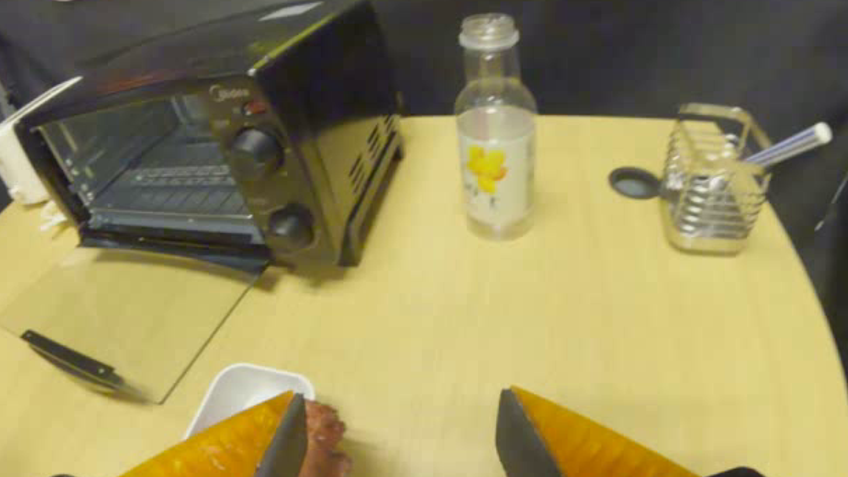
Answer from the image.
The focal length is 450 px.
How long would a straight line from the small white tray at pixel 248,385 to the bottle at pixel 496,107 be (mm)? ~265 millimeters
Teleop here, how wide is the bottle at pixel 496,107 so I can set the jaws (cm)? ~5.6 centimeters
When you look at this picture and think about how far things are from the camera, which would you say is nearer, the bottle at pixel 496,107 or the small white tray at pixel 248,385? the small white tray
